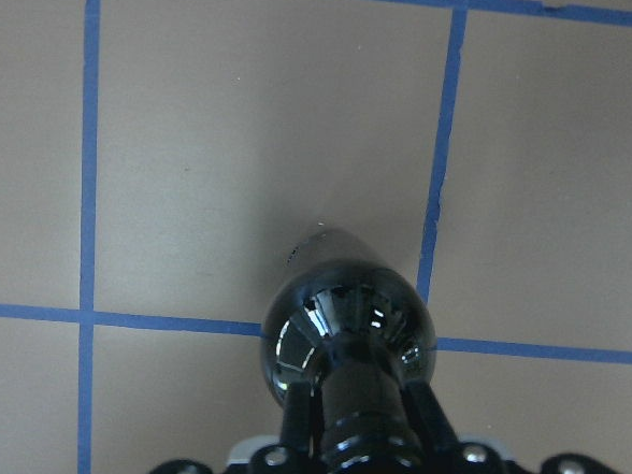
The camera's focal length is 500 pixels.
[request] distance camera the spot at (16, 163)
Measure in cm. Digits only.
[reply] 34.5
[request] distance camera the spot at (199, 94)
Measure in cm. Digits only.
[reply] 33.8
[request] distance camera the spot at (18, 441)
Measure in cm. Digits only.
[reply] 38.2
